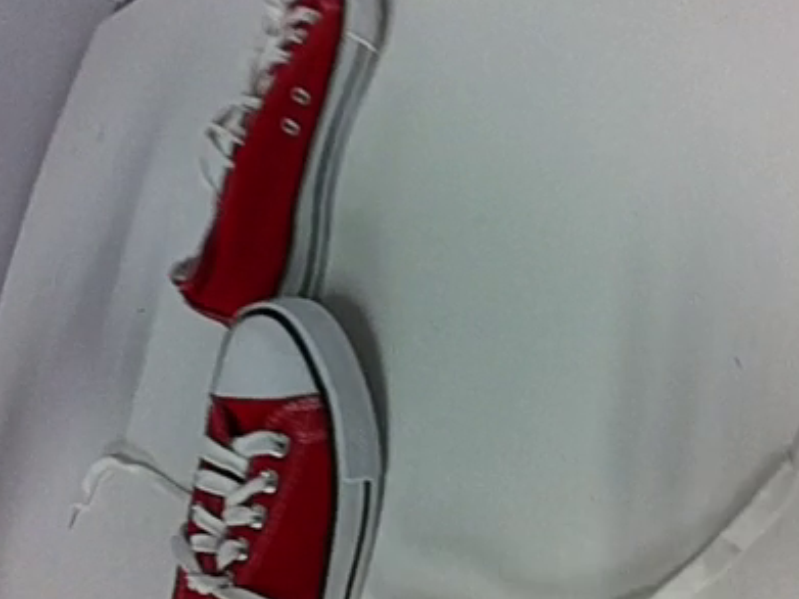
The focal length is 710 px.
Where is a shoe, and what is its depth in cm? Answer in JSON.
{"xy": [276, 142], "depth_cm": 34.7}
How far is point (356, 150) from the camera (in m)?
0.382
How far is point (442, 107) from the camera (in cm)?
35.3
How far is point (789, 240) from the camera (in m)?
0.236
